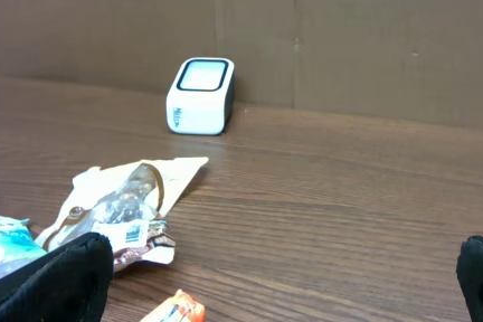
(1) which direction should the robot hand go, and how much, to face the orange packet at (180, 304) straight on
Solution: left: 7.0 cm and down: 13.6 cm
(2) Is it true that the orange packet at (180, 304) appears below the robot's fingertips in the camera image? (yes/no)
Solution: yes
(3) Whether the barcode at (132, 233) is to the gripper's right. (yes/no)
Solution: no
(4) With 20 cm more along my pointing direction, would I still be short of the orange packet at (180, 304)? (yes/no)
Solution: no
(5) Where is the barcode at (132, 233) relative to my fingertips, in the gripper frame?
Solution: left: 13.5 cm, down: 14.7 cm and forward: 16.9 cm
